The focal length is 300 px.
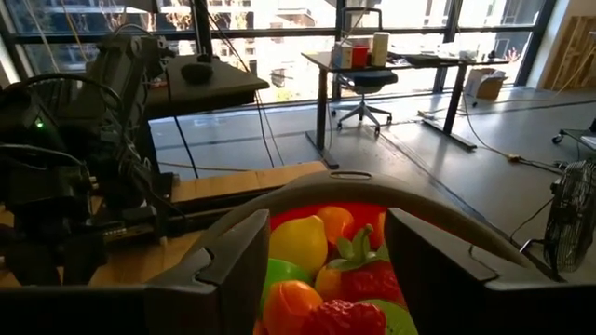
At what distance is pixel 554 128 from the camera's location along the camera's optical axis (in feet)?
10.508

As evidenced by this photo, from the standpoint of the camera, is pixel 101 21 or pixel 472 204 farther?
pixel 101 21

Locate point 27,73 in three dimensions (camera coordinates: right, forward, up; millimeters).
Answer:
(-2674, 2889, 911)

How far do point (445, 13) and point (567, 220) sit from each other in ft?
10.583

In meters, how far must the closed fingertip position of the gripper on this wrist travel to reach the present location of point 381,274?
0.063

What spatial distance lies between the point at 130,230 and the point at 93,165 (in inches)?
4.85

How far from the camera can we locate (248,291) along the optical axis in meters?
0.077

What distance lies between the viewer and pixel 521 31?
411.2 centimetres

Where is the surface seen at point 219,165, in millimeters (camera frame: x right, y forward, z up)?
(-702, 2498, 19)

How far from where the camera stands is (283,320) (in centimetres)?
13.6

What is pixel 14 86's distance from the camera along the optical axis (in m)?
0.295

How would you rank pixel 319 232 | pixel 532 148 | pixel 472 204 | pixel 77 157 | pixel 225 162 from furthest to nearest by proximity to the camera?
pixel 532 148
pixel 225 162
pixel 472 204
pixel 77 157
pixel 319 232

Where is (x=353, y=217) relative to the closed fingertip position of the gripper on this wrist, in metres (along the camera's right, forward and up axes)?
(0.025, 0.111, -0.018)

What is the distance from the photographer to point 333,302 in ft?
0.380

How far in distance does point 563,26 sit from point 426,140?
2901mm

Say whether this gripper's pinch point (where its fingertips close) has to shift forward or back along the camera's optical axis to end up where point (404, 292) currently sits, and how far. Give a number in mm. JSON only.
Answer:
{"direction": "back", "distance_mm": 19}

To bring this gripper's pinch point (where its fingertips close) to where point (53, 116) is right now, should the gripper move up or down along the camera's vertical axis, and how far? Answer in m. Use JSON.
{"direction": "up", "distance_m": 0.079}

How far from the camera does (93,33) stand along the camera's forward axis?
295.5 cm

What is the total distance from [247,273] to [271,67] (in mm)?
3594

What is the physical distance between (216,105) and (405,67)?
1.692 m

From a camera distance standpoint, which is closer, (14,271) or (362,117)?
(14,271)

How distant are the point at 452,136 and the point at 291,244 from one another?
3.169 meters

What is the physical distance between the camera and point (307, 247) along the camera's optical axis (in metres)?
0.189

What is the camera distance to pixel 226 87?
0.852 meters

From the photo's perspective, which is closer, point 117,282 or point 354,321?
point 354,321

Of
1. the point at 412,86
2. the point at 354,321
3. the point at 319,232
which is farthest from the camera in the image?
the point at 412,86

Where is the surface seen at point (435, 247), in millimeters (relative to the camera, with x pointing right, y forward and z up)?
(32, 74, -19)
